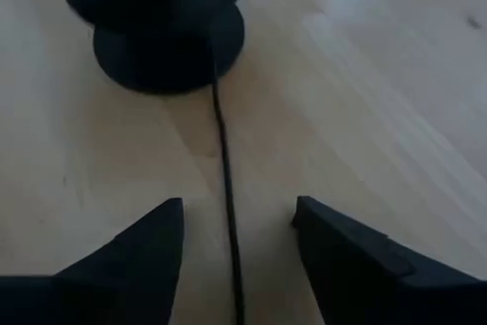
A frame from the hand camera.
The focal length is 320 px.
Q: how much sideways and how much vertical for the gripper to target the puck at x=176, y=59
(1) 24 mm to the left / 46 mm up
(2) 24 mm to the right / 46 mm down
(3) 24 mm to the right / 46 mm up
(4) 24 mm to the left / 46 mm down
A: 1
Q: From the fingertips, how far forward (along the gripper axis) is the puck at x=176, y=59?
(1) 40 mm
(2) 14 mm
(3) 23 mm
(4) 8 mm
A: 1
